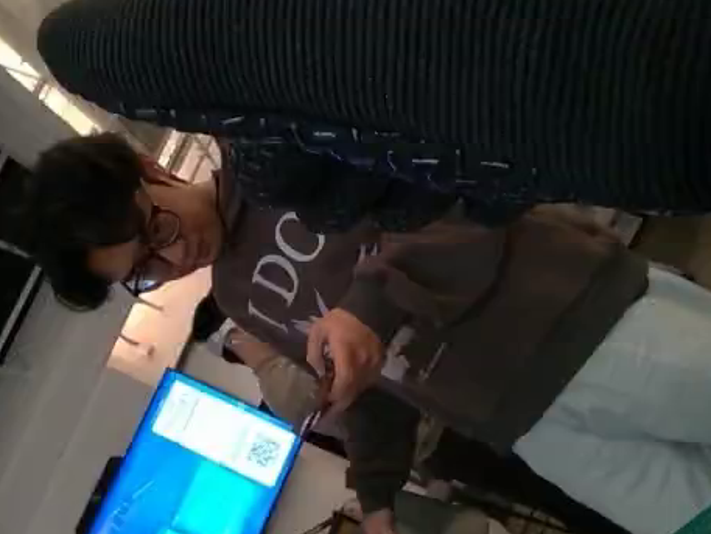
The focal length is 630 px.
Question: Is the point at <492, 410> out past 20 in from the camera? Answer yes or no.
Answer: Yes

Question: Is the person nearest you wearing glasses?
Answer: Yes, they are.

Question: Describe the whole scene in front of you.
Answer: The view is turned on its side and shows a dark-haired person in a dark sweatshirt with large pale lettering and light-coloured trousers, looking down with a hand held in front of them. Behind them is a lit screen showing a QR code in an indoor room. A dark ribbed object fills the top of the view.

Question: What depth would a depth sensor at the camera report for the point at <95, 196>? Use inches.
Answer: 25.4 in

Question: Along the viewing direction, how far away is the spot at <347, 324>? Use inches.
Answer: 24.7 in

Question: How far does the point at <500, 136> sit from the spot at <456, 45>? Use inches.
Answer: 0.5 in

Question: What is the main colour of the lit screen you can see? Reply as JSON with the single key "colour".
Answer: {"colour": "blue"}

